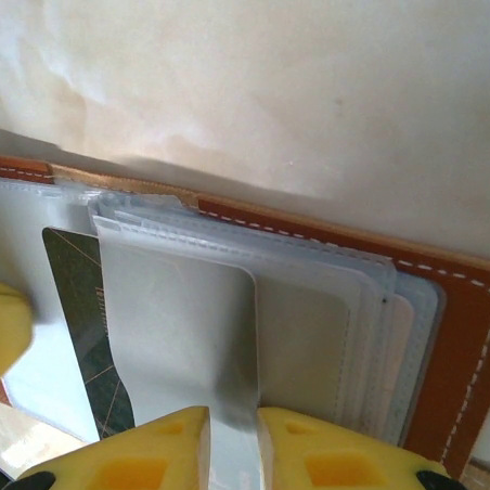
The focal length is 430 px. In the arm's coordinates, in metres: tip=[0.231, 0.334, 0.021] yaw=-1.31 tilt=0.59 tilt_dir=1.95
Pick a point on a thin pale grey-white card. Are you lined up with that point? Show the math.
Thin pale grey-white card: pixel (185, 336)
Where the gripper would land: (240, 422)
Gap right in the picture ≈ -0.013 m
Gap up in the picture ≈ 0.020 m
Picture right, in the arm's axes = (cos(yaw), sin(yaw)) = (cos(-1.31), sin(-1.31)) = (0.258, -0.966)
Picture up, in the arm's axes = (-sin(yaw), cos(yaw)) = (0.966, 0.258)
Move = gap right × picture right + gap up × picture up = -0.013 × (0.258, -0.966) + 0.020 × (0.966, 0.258) = (0.016, 0.018) m
New position = tip + move = (0.231, 0.334) + (0.016, 0.018) = (0.247, 0.352) m
Distance to move = √(0.016² + 0.018²) = 0.024 m
Lined up (within 0.02 m)? 0.024 ≥ 0.02, so no
